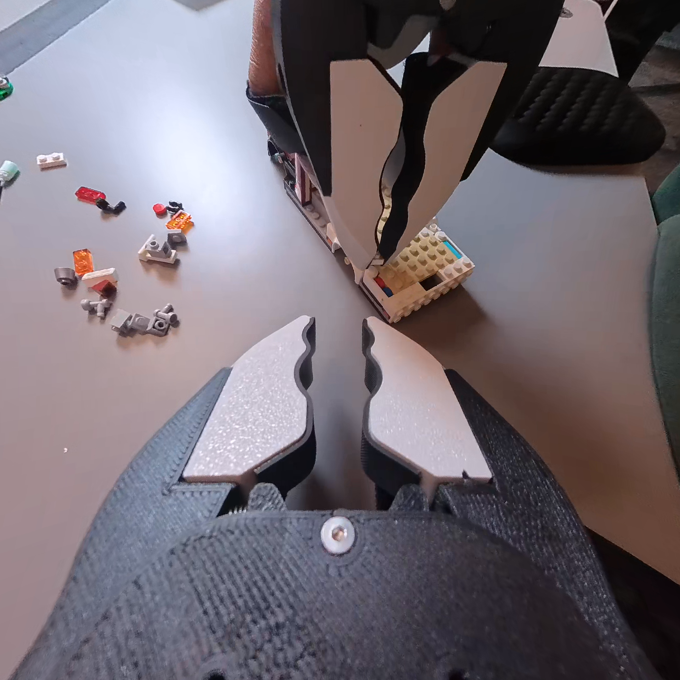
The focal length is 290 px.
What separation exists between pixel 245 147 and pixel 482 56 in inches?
7.73

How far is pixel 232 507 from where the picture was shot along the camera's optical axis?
61 mm

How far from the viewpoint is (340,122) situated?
97 millimetres

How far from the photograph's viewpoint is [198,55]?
0.279 metres

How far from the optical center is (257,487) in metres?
0.060

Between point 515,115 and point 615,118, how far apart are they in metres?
0.100

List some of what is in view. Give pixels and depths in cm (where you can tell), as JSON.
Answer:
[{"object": "green upholstered seat", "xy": [666, 331], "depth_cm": 18.6}, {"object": "matte grey-brown table", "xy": [220, 110], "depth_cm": 24.9}, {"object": "dark mesh-backed chair", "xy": [574, 110]}]

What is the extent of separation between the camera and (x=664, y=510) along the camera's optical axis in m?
0.151

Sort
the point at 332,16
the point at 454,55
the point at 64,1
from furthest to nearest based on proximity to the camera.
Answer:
the point at 64,1, the point at 454,55, the point at 332,16

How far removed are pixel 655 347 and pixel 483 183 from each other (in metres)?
0.171

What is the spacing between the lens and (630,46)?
2.262 feet

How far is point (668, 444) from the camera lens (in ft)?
0.544

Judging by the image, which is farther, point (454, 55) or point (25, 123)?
point (25, 123)

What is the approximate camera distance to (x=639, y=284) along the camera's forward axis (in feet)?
0.699

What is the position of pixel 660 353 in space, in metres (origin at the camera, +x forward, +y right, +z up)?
(0.184, 0.206, -0.009)

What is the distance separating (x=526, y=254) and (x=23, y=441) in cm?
32.3

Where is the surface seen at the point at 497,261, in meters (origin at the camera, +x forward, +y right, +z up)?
(0.210, 0.116, 0.057)

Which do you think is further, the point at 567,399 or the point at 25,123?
the point at 25,123
